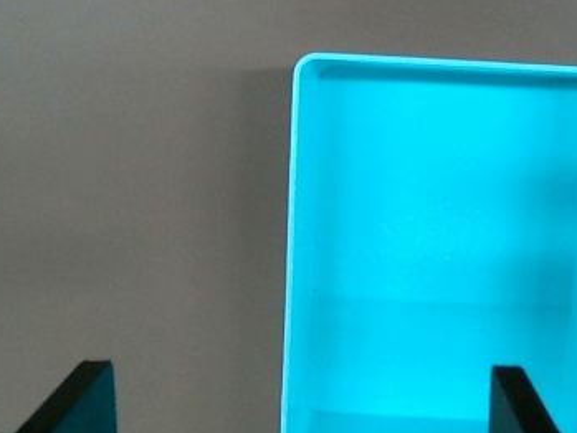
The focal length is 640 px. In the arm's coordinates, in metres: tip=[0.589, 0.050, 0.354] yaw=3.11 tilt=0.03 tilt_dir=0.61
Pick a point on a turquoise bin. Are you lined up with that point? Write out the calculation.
Turquoise bin: pixel (463, 243)
Going straight down, the gripper lands at: (344, 161)
Error right in the picture ≈ 0.097 m
Error up in the picture ≈ -0.069 m
Picture right, in the arm's axes = (cos(yaw), sin(yaw)) = (cos(3.11), sin(3.11)) = (-1.000, 0.032)
Picture up, in the arm's axes = (-sin(yaw), cos(yaw)) = (-0.032, -1.000)
Move = error right × picture right + error up × picture up = 0.097 × (-1.000, 0.032) + (-0.069) × (-0.032, -1.000) = (-0.095, 0.072) m
Goal = tip + move = (0.589, 0.050) + (-0.095, 0.072) = (0.494, 0.122) m
Length of the move = √((-0.095)² + 0.072²) = 0.119 m
Lined up (within 0.02 m)? 0.119 ≥ 0.02, so no
